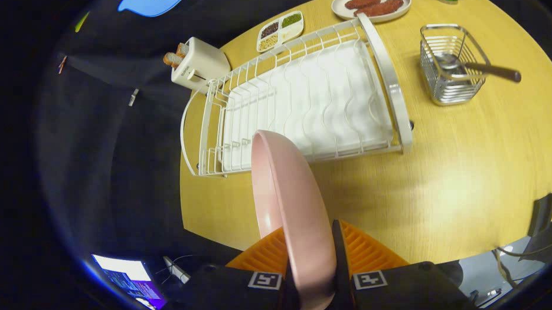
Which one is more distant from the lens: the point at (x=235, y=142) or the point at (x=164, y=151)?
The point at (x=164, y=151) is farther.
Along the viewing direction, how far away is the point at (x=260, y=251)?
Estimated at 10.0cm.
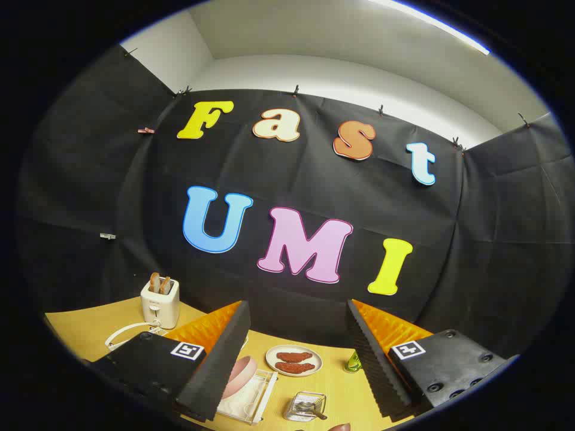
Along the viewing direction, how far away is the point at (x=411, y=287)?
Estimated at 72.5cm.
